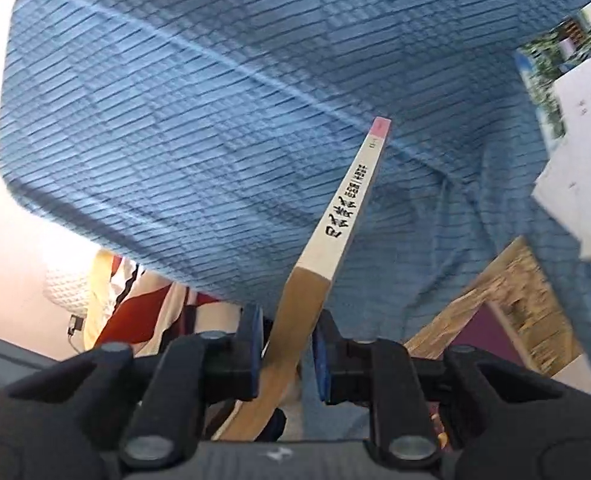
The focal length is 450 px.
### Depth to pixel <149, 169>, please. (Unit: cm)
Close to 53.6cm.

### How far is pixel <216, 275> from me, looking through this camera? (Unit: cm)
Its depth is about 64.5cm.

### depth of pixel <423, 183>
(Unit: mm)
Estimated at 493mm.

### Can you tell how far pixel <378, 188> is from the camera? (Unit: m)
0.514m or so.

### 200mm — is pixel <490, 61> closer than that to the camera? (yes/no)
no

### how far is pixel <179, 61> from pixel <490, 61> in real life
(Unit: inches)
It comes to 12.7in.

